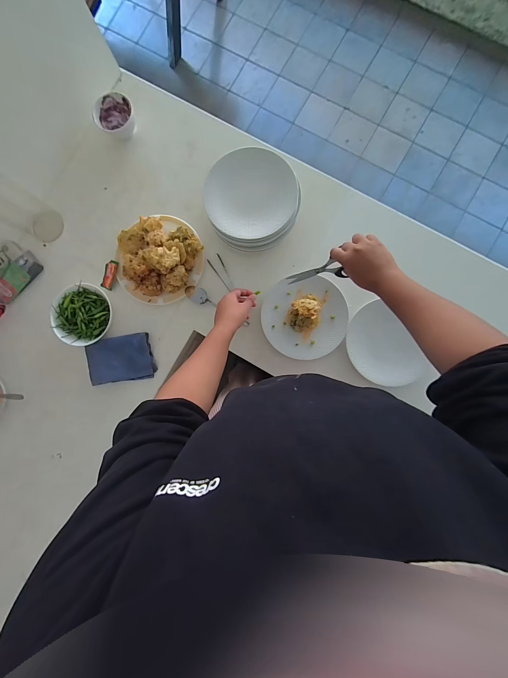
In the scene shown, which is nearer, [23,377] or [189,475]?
[189,475]

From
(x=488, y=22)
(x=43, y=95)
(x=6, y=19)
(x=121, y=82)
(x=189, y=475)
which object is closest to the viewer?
(x=189, y=475)

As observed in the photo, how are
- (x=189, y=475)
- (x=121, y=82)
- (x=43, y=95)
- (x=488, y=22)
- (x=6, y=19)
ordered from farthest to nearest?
1. (x=488, y=22)
2. (x=121, y=82)
3. (x=43, y=95)
4. (x=6, y=19)
5. (x=189, y=475)

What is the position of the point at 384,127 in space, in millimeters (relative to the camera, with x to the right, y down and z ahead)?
(759, -1233, 1575)

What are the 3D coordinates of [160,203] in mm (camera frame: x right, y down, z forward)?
(-247, -359, 713)

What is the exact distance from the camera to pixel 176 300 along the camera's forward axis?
66.9 centimetres

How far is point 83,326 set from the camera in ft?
2.130

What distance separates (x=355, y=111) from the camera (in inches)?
61.78

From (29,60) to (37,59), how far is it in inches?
0.74

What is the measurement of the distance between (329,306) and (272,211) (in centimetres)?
25.5

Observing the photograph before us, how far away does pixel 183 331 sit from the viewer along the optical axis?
67.9cm

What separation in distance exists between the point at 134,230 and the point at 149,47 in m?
1.899

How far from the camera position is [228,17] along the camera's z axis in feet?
5.489

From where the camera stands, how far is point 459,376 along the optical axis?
0.326 metres

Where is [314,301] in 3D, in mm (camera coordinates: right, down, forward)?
(142, -87, 633)

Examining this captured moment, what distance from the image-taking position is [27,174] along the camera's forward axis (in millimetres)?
666

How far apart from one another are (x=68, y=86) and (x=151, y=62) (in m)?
1.533

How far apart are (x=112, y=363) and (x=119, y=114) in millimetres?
653

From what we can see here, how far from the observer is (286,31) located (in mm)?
1611

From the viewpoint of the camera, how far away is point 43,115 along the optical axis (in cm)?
64.8

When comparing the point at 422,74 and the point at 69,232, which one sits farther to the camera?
the point at 422,74

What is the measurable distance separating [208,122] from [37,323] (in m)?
0.699

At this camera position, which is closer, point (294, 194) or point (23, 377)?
point (294, 194)
